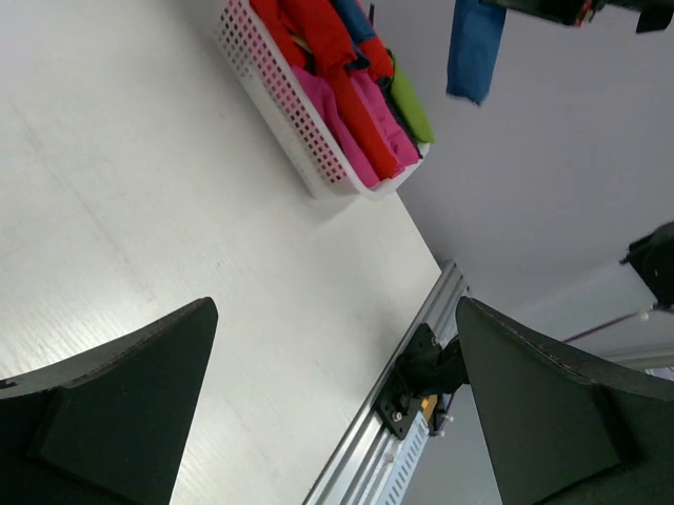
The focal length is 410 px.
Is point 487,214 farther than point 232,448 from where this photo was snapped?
Yes

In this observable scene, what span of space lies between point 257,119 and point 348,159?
0.501 feet

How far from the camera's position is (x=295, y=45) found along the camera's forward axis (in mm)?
480

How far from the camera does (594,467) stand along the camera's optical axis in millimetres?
70

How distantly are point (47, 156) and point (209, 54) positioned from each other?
10.51 inches

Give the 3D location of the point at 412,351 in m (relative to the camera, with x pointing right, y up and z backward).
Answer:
(0.115, -0.148, -0.659)

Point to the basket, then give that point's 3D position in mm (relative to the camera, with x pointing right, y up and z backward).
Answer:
(300, 132), at (-51, 166, -539)

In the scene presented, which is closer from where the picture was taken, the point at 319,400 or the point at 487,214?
the point at 319,400

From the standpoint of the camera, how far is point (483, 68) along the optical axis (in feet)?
1.203

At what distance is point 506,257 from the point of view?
2.606 ft

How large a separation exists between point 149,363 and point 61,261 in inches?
12.28

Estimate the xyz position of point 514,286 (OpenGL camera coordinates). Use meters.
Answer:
(0.351, -0.055, -0.827)

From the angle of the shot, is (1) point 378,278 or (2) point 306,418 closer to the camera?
(2) point 306,418

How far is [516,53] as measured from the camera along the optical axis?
63.3 cm

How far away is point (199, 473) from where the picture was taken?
0.375m

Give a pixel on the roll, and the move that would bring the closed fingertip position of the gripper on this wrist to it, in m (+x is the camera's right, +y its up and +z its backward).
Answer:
(474, 48), offset (0.120, 0.201, -0.209)

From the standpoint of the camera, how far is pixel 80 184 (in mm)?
375

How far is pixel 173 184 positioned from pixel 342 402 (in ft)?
1.095

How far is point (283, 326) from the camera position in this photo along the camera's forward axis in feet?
1.631
